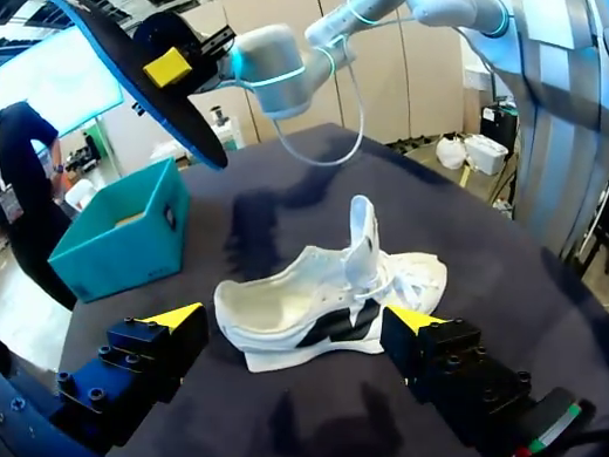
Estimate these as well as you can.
Which is the more faraway one, point 312,320 or point 158,132?
Answer: point 158,132
Quick sanity check: point 158,220 more than 0.2 m out from the camera?
Answer: yep
Ranking point 472,281 and point 232,292 by distance from the camera, which comes out farther?
Answer: point 472,281
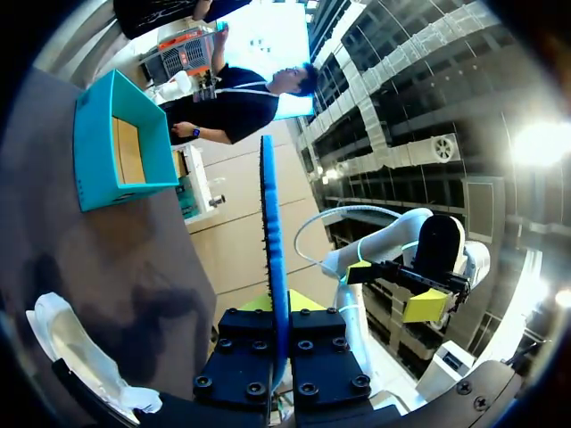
Which is the more faraway one, point 318,168 or point 148,352?
Answer: point 318,168
Quick sanity check: point 241,275 more than 5 m out from the camera?
Answer: nope
Ranking point 408,97 and point 366,88 by distance from the camera, which comes out farther?
Answer: point 366,88
